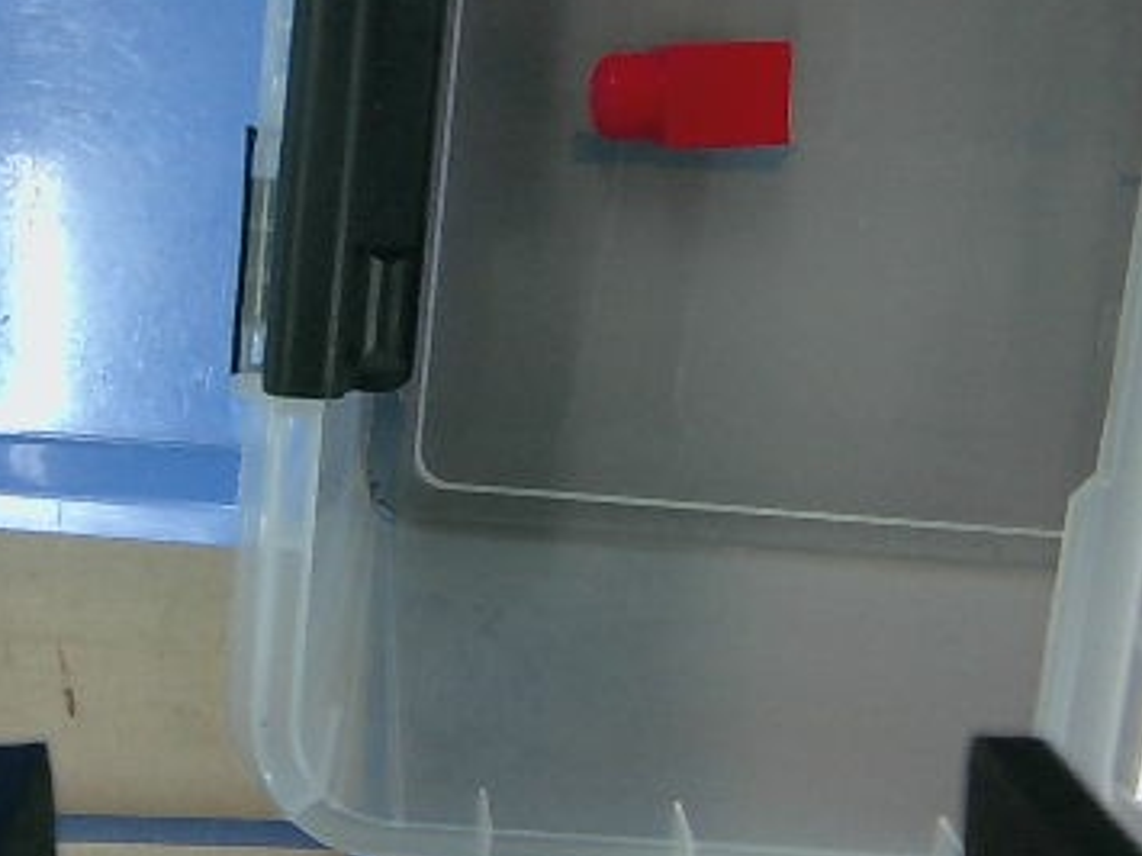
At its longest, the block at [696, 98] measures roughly 2.4 inches.
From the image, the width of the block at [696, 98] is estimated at 1.2 inches.
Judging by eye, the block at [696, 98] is 17.3 inches from the camera.
